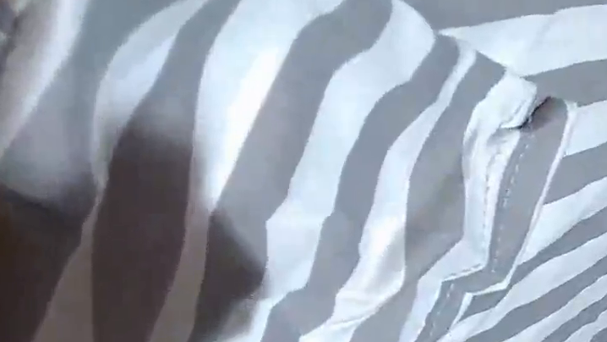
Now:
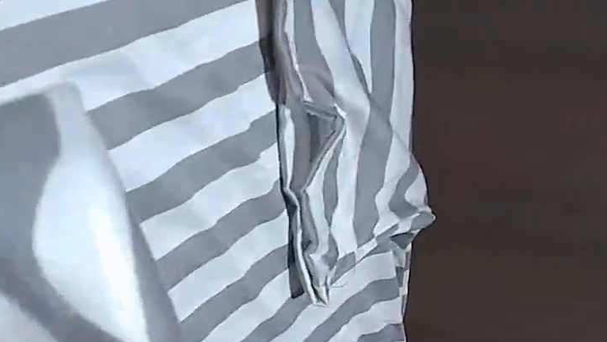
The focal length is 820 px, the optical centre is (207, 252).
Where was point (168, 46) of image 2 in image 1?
out of view
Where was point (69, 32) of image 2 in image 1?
out of view
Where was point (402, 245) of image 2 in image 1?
out of view
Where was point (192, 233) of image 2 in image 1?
out of view
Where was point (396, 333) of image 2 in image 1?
out of view
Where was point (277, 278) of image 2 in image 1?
out of view
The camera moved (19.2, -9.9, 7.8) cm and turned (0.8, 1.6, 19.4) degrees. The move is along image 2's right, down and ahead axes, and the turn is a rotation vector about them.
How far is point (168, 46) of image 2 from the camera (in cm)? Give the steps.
Match in image 1: out of view, so can't triangulate
Depth ≈ 26.0 cm
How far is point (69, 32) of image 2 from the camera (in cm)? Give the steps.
Match in image 1: out of view, so can't triangulate
Depth ≈ 22.6 cm
